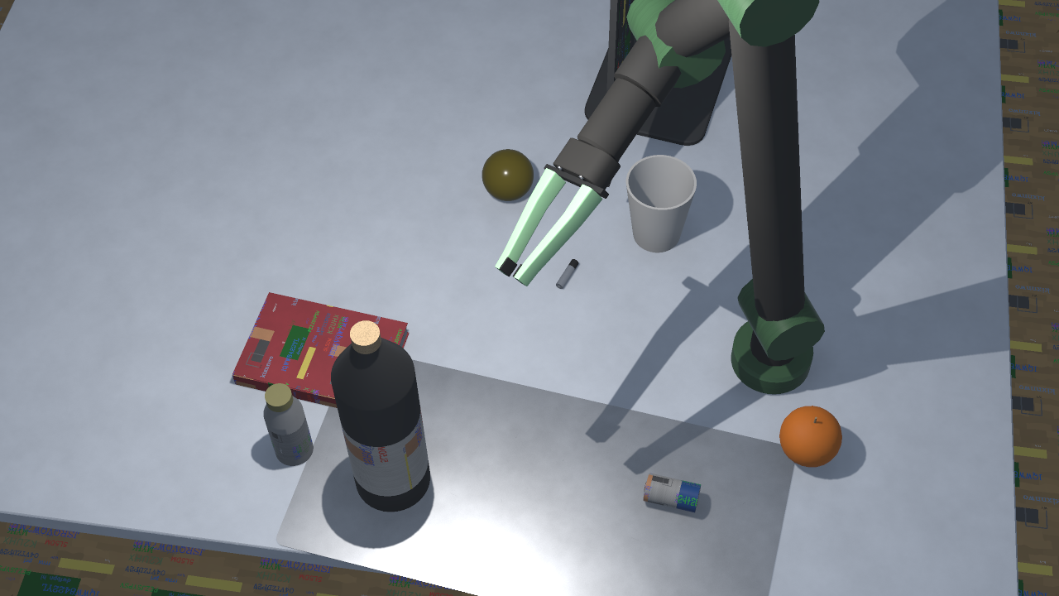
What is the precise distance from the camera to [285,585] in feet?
7.782

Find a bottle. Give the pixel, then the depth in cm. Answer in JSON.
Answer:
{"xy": [287, 425], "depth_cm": 169.7}

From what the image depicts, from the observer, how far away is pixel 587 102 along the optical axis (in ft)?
6.805

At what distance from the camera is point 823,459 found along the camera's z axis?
1.721m

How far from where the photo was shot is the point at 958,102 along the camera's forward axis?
2.077m

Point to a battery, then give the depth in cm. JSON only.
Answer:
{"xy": [672, 492], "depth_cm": 170.8}

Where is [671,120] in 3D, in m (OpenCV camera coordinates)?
(0.194, -0.243, 2.053)

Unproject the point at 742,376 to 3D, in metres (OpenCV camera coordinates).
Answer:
(0.257, 0.094, 1.813)

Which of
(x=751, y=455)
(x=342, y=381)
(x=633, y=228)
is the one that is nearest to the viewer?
(x=342, y=381)

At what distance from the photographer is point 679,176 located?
1.903 metres

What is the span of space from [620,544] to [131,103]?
945 millimetres

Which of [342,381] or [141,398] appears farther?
[141,398]

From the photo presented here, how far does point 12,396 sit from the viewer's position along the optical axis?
1832mm

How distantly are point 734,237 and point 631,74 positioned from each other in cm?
51.3

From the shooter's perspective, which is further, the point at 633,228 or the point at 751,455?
the point at 633,228

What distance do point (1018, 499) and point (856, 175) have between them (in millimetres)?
744

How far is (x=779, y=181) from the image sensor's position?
1.480 m

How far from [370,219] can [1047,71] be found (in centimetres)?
161.7

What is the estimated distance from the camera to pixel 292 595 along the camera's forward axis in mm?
2362
